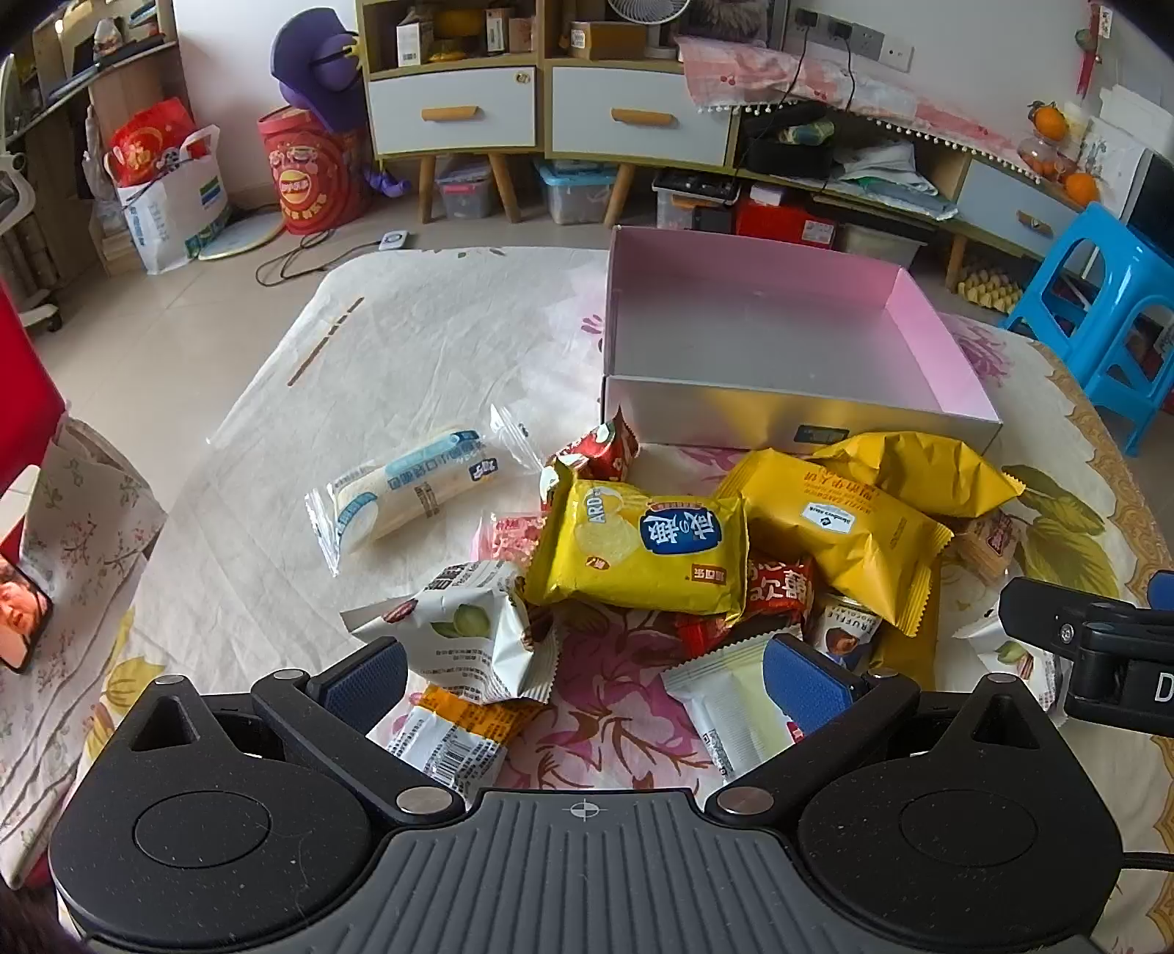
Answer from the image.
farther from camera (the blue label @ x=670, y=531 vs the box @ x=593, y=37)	The box.
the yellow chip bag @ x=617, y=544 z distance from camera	22 centimeters.
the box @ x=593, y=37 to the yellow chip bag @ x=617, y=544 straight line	106 centimeters.
